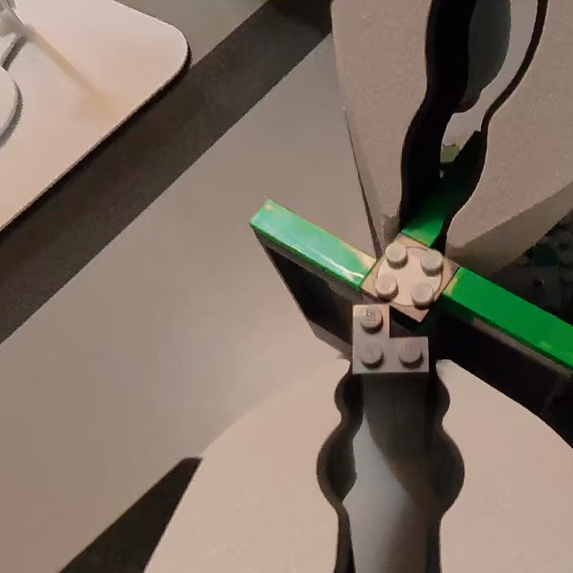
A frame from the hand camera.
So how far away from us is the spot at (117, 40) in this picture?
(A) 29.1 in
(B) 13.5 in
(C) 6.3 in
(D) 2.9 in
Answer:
B
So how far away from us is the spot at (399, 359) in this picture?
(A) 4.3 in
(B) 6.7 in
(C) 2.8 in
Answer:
A
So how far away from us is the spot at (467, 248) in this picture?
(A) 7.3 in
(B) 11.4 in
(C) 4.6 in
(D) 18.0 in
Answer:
C
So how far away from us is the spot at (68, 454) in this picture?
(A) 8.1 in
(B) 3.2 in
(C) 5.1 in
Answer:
A
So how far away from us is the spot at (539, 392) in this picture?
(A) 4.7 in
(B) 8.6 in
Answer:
A
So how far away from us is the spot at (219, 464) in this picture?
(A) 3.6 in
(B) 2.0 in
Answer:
A
